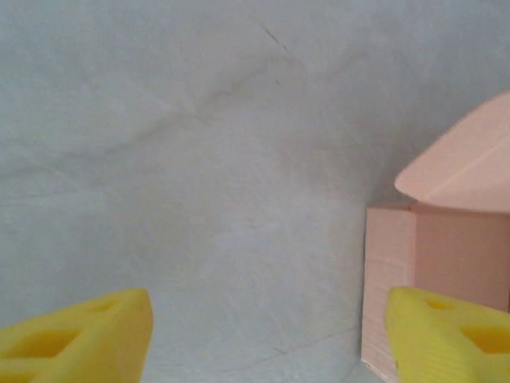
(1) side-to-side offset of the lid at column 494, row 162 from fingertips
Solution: right 10.1 cm
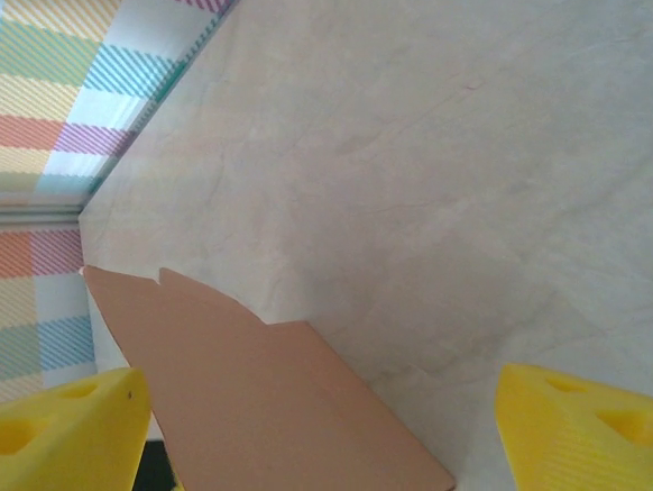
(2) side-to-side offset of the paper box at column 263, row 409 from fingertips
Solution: left 2.5 cm
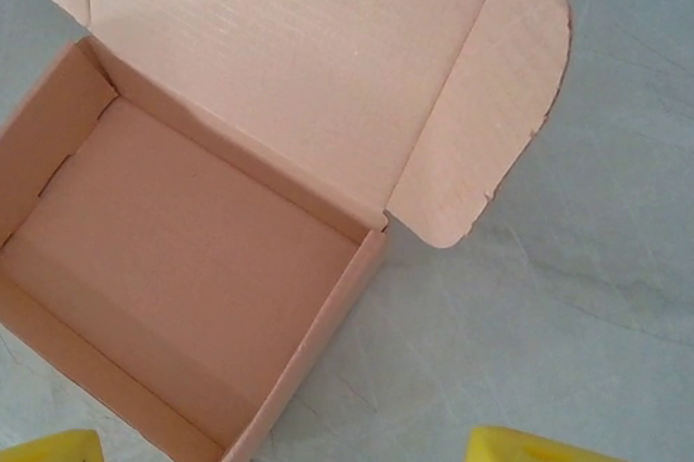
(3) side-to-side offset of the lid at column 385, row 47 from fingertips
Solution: right 2.7 cm
